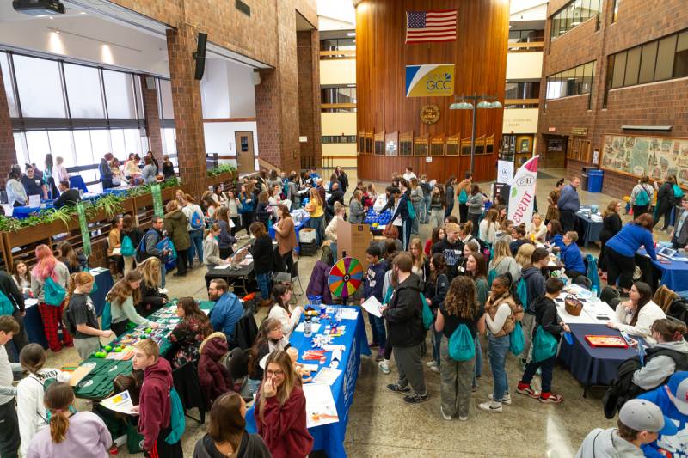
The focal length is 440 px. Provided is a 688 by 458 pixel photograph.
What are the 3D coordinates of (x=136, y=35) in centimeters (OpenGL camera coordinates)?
(-856, 798, -1820)

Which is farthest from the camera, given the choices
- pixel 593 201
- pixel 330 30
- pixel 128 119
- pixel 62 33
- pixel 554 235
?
pixel 330 30

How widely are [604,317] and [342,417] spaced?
12.5 feet

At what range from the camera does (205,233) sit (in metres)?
11.6

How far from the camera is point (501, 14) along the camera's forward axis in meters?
20.2

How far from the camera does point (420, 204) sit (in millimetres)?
13406

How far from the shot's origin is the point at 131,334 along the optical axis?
17.8ft

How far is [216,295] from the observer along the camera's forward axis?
541 centimetres

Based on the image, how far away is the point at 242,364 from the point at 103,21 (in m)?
16.1

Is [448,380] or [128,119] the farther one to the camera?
[128,119]

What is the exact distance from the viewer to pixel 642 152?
53.5 ft

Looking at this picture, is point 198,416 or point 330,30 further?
point 330,30

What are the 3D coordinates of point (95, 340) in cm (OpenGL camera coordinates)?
(-294, -133, -524)

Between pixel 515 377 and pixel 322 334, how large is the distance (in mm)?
2639

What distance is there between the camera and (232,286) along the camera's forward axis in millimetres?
8281

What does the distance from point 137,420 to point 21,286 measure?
13.1 feet

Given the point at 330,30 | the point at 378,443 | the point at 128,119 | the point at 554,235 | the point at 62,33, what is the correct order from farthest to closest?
the point at 330,30 > the point at 128,119 > the point at 62,33 > the point at 554,235 > the point at 378,443

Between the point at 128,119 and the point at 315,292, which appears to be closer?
the point at 315,292

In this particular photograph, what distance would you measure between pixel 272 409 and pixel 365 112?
67.2 feet

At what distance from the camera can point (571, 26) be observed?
77.9ft

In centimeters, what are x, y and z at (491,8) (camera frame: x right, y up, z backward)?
(668, 1001, -2000)

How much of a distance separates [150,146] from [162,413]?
22.7m

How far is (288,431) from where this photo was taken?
10.5ft
